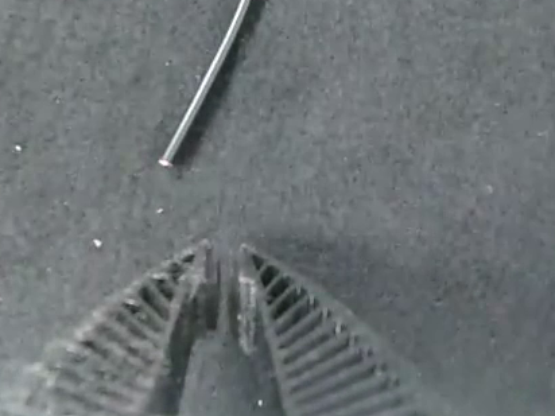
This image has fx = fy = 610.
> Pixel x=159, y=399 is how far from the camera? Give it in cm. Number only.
9.3
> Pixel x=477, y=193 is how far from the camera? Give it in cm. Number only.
14.7
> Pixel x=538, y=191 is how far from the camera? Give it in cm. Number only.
14.7
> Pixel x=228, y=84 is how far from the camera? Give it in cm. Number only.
14.4
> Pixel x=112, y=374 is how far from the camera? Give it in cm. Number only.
9.1
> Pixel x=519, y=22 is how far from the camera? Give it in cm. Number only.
14.7
